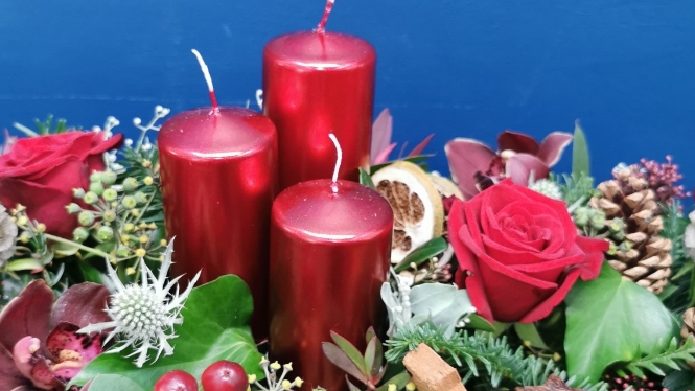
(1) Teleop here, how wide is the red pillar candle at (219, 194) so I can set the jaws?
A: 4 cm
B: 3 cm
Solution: A
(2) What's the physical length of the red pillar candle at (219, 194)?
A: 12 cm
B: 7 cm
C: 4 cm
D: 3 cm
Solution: A
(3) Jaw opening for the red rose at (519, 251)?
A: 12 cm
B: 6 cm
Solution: B
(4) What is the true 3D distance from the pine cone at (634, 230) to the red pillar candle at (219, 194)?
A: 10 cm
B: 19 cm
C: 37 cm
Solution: B
